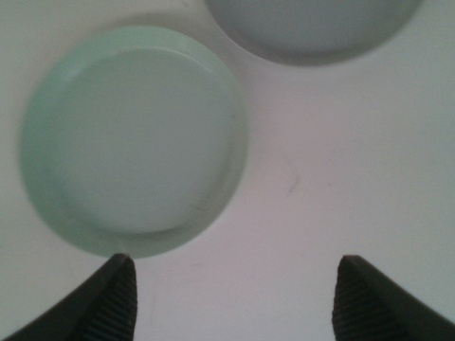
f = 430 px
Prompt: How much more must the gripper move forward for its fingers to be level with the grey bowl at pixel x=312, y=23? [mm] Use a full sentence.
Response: To be level with the grey bowl at pixel x=312, y=23, the gripper must still advance 268mm.

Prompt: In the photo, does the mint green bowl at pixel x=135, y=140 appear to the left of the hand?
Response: yes

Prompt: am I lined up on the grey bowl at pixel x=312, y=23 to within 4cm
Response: no

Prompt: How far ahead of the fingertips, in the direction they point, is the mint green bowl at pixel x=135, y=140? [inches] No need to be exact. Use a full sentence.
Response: The gripper's remaining advance to be level with the mint green bowl at pixel x=135, y=140 is 9in.

